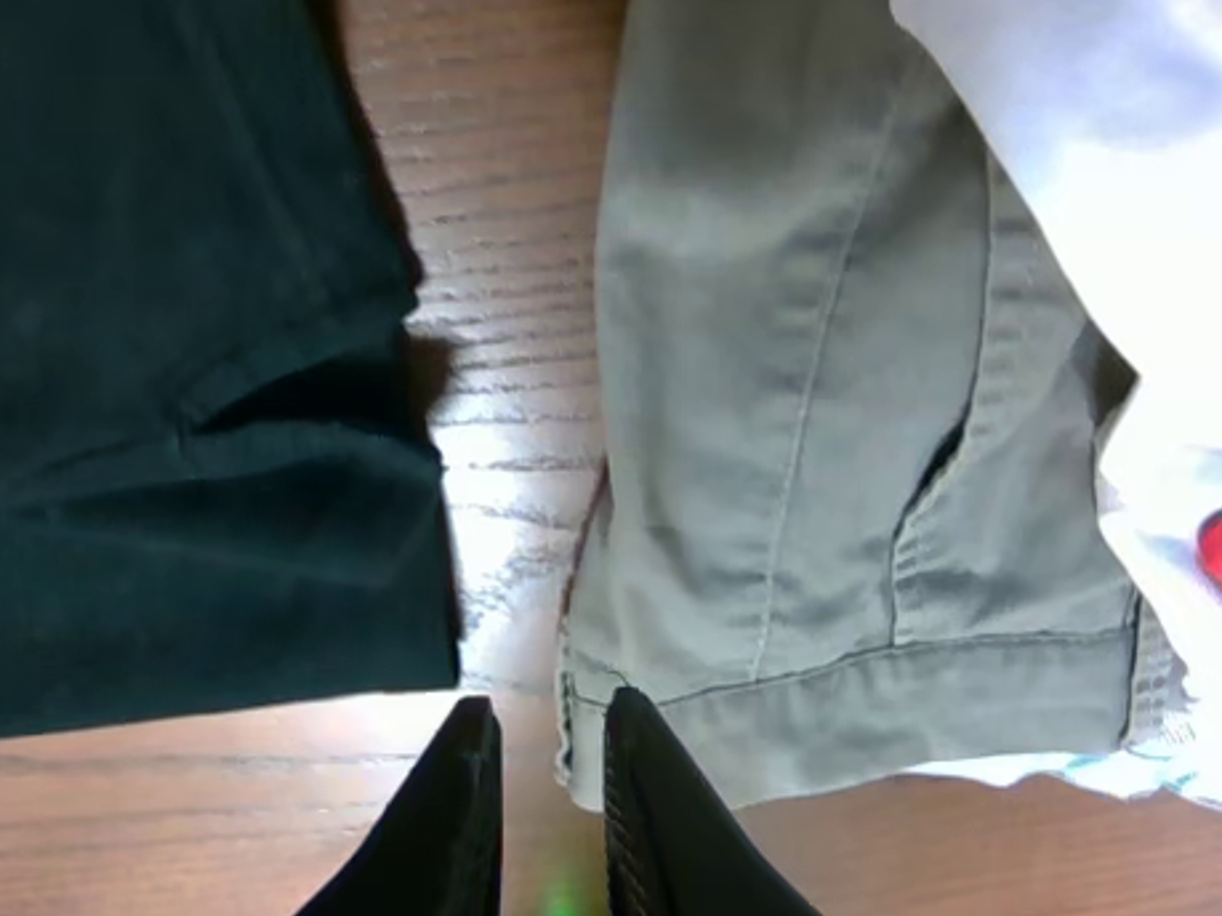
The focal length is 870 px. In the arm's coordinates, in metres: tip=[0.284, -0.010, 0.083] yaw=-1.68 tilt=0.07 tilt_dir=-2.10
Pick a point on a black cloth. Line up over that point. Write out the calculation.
Black cloth: at (70, 464)
Where the gripper would land: (517, 404)
Error right in the image ~ -0.096 m
Error up in the image ~ -0.014 m
Image right, in the arm's axes = (cos(yaw), sin(yaw)) = (cos(-1.68), sin(-1.68)) = (-0.109, -0.994)
Image up, in the arm's axes = (-sin(yaw), cos(yaw)) = (0.994, -0.109)
Move = error right * image right + error up * image up = -0.096 * (-0.109, -0.994) + (-0.014) * (0.994, -0.109) = (-0.003, 0.097) m
New position = tip + move = (0.284, -0.010) + (-0.003, 0.097) = (0.281, 0.087) m
Length of the move = sqrt((-0.003)**2 + 0.097**2) = 0.097 m
Lined up before the move (within 0.02 m)? 0.097 >= 0.02, so no
